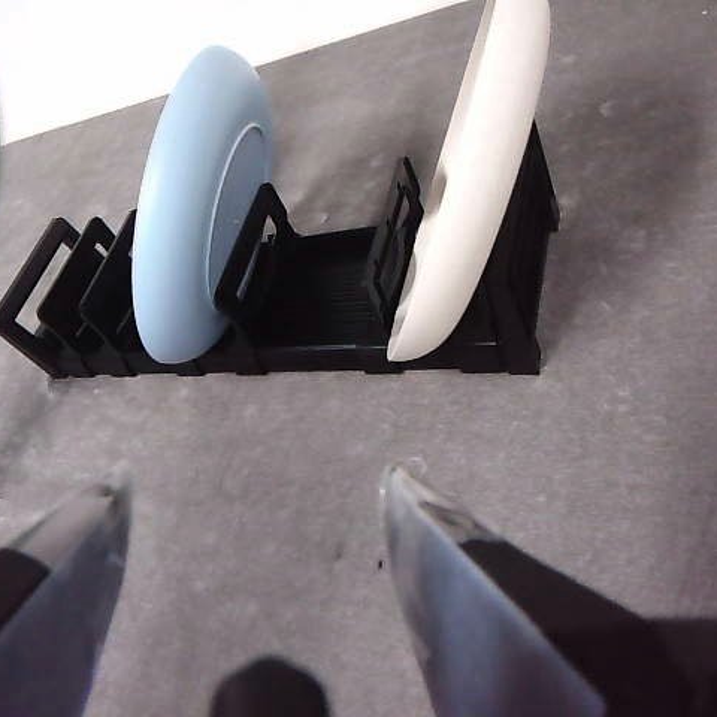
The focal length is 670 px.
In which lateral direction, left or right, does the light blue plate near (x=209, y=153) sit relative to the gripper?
It's left for the light blue plate near (x=209, y=153).

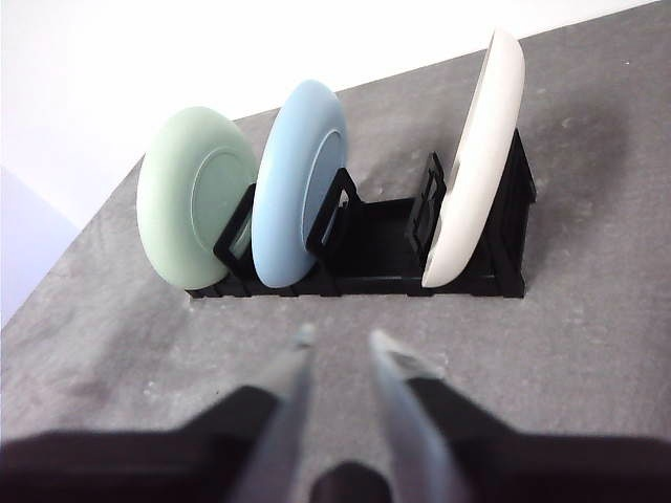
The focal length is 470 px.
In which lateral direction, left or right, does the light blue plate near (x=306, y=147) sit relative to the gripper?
It's left for the light blue plate near (x=306, y=147).

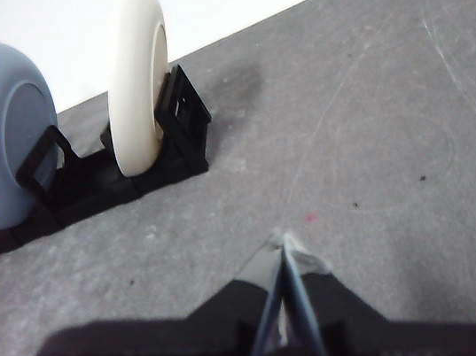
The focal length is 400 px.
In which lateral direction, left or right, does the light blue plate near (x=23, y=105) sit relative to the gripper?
It's left for the light blue plate near (x=23, y=105).

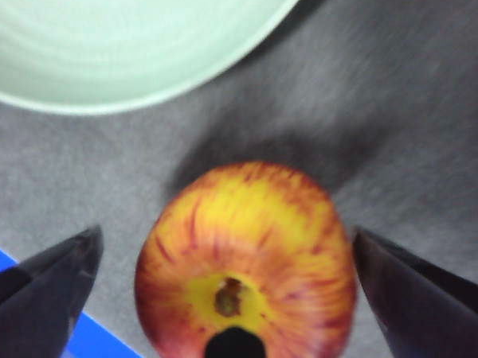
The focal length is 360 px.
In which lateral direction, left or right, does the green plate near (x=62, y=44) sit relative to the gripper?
It's left for the green plate near (x=62, y=44).

